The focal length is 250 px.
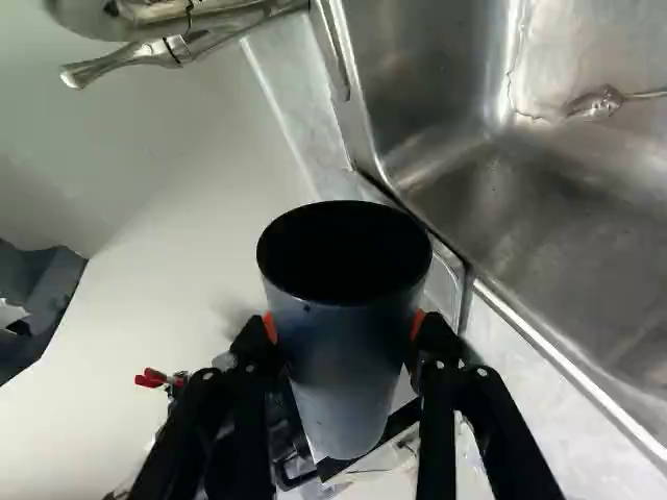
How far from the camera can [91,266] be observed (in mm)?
453

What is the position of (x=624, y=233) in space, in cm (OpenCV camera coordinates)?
(27.9, -2.5, 23.6)

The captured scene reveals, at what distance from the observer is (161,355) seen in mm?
663

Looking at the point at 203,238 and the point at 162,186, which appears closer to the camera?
the point at 162,186

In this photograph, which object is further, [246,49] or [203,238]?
[203,238]

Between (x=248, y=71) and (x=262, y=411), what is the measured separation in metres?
0.46

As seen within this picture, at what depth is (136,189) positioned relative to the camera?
1.341 feet

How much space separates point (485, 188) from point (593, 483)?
39.9 centimetres

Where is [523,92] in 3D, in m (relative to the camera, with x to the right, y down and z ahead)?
(0.239, -0.221, 0.321)

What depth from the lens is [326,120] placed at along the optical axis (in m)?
0.44

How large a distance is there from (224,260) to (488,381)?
0.56 metres

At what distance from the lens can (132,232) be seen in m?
0.45

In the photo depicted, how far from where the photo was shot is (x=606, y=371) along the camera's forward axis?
18.8 centimetres

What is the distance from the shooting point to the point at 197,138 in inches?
15.80

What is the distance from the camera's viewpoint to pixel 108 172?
38.0 centimetres

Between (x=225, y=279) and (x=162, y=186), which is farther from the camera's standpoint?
(x=225, y=279)

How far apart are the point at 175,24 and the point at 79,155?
296mm

